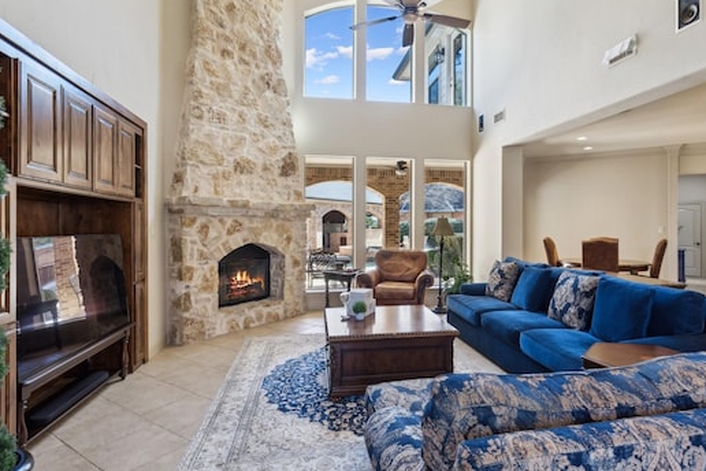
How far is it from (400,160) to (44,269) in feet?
17.2

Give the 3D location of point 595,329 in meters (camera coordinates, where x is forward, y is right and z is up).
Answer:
(3.12, 1.96, -0.75)

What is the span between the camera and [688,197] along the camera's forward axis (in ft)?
30.3

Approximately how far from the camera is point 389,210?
7.75 meters

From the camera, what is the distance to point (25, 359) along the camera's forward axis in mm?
2483

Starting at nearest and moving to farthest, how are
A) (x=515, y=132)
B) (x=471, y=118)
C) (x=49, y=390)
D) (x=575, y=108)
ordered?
(x=49, y=390)
(x=575, y=108)
(x=515, y=132)
(x=471, y=118)

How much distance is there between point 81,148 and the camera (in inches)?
111

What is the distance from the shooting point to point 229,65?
16.1ft

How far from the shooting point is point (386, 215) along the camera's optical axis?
25.5 feet

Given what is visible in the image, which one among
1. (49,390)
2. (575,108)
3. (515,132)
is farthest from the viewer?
(515,132)

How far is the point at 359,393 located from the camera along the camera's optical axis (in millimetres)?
3097

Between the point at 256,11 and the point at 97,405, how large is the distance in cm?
478

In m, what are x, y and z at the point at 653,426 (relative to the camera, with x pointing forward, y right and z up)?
(0.96, 0.75, -0.47)

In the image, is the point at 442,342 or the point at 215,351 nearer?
the point at 442,342

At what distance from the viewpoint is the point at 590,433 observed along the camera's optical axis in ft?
3.08

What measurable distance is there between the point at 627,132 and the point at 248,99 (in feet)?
16.6

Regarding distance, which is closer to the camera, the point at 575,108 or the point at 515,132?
the point at 575,108

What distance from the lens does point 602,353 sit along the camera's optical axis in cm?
234

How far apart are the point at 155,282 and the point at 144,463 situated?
7.48 feet

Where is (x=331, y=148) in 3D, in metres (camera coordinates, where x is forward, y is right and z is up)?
(6.41, -0.33, 1.42)

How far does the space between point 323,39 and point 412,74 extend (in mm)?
1602

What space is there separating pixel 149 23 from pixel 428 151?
14.3 ft
